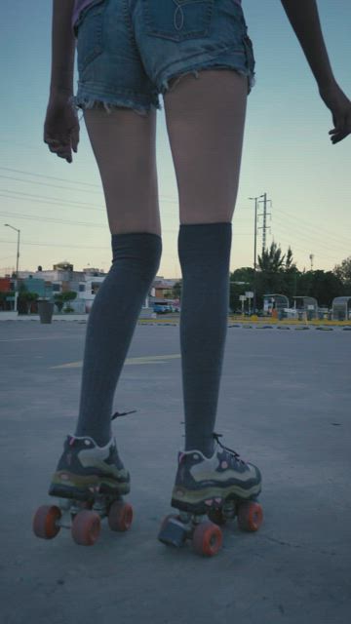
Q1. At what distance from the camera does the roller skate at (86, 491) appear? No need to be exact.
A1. 154cm

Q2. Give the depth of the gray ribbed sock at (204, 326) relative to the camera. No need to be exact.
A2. 161cm

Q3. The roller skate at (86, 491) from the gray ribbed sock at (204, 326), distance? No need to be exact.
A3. 36cm

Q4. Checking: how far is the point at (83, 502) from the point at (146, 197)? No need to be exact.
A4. 62cm

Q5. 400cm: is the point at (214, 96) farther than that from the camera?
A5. nope

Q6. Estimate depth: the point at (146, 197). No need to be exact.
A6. 177cm

